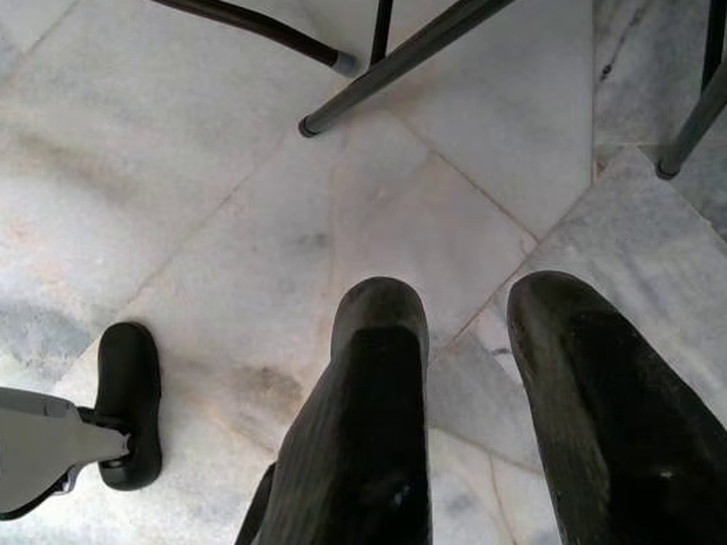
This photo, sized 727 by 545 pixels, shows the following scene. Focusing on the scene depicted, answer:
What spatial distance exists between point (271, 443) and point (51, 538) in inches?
11.54

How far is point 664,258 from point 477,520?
1.249ft

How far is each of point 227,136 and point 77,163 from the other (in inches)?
7.64

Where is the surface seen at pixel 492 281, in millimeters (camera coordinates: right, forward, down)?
(153, 655, 11)

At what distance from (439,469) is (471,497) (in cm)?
4.9

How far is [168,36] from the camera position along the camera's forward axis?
711mm

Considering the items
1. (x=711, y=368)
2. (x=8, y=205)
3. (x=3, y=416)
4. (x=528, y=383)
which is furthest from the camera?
(x=8, y=205)

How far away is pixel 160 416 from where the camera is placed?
68.1cm

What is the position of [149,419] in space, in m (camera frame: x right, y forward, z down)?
(-0.246, 0.651, 0.169)

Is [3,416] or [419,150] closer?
[3,416]

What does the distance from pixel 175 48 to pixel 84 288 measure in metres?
0.32

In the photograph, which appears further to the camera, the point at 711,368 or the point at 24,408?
the point at 711,368

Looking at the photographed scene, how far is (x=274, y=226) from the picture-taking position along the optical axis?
26.81 inches

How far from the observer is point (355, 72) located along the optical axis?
68.3cm

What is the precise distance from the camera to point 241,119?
27.32 inches

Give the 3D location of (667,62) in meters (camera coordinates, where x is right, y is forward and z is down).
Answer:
(0.366, 0.649, -0.253)

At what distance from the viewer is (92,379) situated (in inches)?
27.24

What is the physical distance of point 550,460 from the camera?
81 mm

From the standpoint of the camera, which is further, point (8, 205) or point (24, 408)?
point (8, 205)

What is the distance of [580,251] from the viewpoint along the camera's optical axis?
0.65 metres

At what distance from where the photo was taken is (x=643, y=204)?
643mm

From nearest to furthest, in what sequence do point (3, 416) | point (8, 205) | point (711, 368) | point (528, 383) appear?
point (528, 383) → point (3, 416) → point (711, 368) → point (8, 205)

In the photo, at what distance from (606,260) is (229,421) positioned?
489mm
